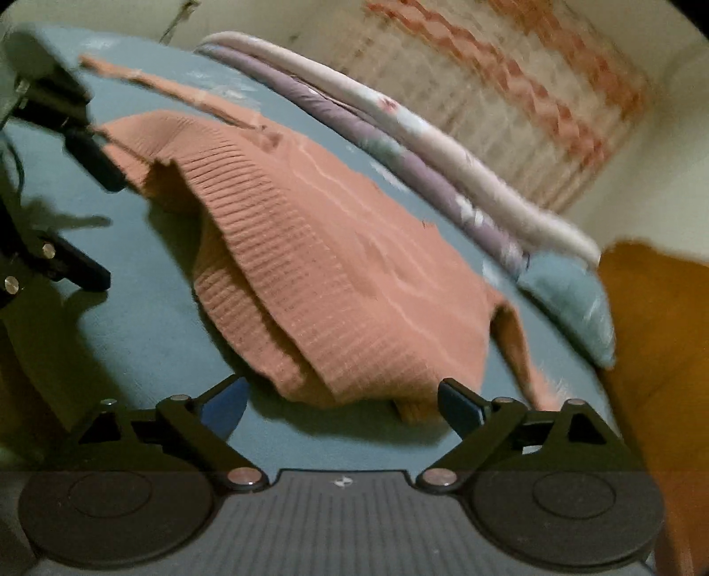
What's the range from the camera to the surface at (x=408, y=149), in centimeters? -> about 98.9 cm
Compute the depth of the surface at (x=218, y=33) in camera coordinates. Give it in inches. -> about 42.9 in
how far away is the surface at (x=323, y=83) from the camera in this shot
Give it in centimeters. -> about 100.5 cm
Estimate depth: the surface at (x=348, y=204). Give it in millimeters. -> about 457 mm
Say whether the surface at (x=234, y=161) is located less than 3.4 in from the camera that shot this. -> no
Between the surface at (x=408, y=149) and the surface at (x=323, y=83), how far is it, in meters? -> about 0.412 m
